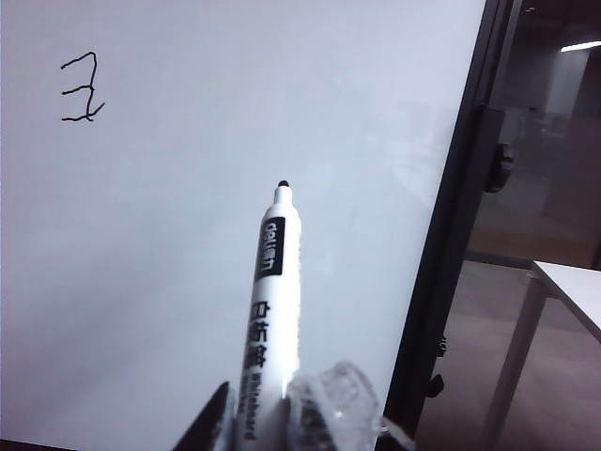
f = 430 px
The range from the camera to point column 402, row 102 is 15.3 inches.
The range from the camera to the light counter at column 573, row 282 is 42.2 inches.
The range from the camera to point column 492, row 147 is 14.9 inches.
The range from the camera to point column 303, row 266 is 17.3 inches.
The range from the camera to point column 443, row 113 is 15.3 inches.
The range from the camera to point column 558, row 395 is 69.1 inches.
